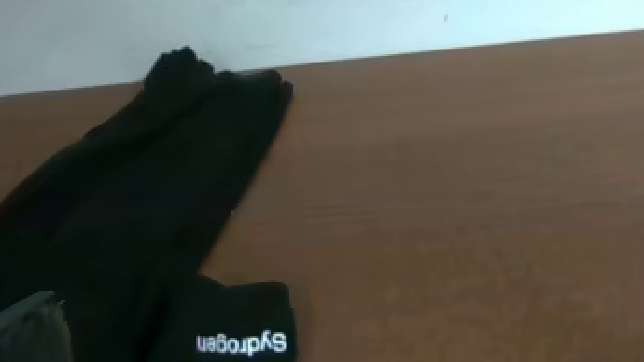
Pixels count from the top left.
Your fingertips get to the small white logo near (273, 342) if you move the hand 4.7 centimetres left, 17.1 centimetres down and 15.3 centimetres forward.
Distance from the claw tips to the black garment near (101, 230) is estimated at 32.8 centimetres.
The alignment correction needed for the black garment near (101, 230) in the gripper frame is 16.5 centimetres left and 16.2 centimetres down.
